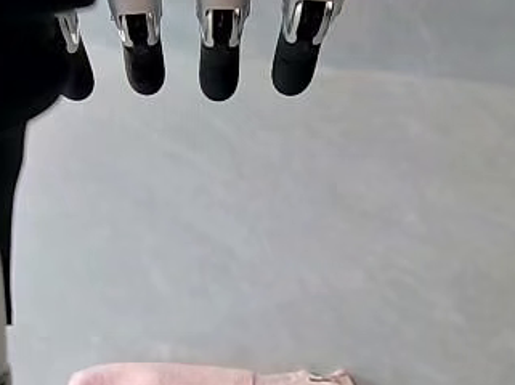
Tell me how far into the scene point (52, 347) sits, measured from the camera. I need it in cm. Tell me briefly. Point (52, 347) is at a depth of 60.6 centimetres.
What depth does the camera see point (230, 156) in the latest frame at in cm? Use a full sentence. The distance from the camera to point (230, 156) in the latest frame is 81.3 centimetres.
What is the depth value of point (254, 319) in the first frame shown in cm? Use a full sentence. Point (254, 319) in the first frame shown has a depth from the camera of 65.0 centimetres.
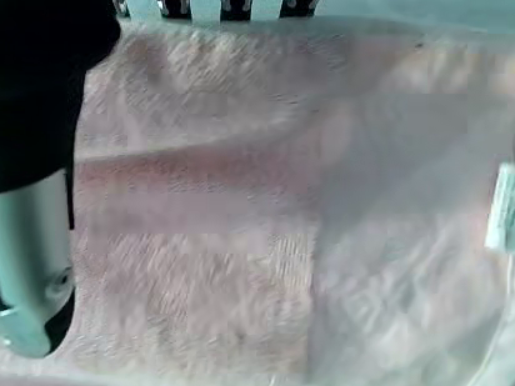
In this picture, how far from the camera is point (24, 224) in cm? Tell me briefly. The depth at point (24, 224) is 5.8 centimetres.
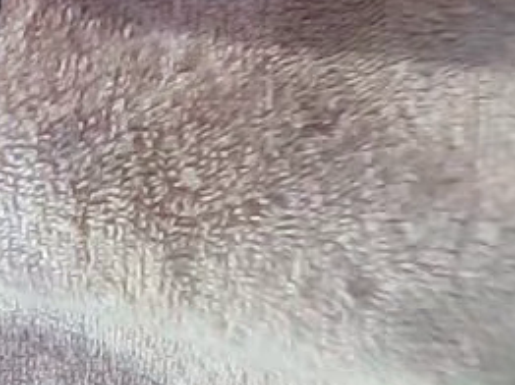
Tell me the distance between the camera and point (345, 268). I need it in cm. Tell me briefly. Point (345, 268) lies at roughly 12.6 centimetres from the camera.
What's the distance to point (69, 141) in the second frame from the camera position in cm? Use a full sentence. The depth of point (69, 141) in the second frame is 5.9 centimetres.
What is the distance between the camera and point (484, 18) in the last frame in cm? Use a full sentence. Measured from the camera, point (484, 18) in the last frame is 11.4 centimetres away.
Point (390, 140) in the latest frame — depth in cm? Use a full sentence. From the look of it, point (390, 140) in the latest frame is 11.9 centimetres from the camera.
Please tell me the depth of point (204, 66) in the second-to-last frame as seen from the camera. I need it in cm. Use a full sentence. From the look of it, point (204, 66) in the second-to-last frame is 12.0 centimetres from the camera.
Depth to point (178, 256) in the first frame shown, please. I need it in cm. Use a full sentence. In camera coordinates, point (178, 256) in the first frame shown has a depth of 69.9 centimetres.
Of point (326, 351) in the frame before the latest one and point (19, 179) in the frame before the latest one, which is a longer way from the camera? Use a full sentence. For point (326, 351) in the frame before the latest one versus point (19, 179) in the frame before the latest one, the deeper object is point (326, 351) in the frame before the latest one.
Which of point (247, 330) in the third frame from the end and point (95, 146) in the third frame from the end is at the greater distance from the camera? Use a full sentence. Of point (247, 330) in the third frame from the end and point (95, 146) in the third frame from the end, the one sitting further away is point (95, 146) in the third frame from the end.
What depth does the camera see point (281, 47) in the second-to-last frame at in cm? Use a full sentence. The distance between the lens and point (281, 47) in the second-to-last frame is 12.4 centimetres.
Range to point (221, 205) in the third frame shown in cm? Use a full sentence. From the look of it, point (221, 205) in the third frame shown is 12.4 centimetres from the camera.
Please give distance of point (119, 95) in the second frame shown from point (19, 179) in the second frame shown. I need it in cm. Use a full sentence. As the crow flies, point (119, 95) in the second frame shown to point (19, 179) in the second frame shown is 7.2 centimetres.
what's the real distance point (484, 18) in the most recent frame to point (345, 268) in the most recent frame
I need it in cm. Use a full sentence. The distance separating point (484, 18) in the most recent frame and point (345, 268) in the most recent frame is roughly 5.4 centimetres.
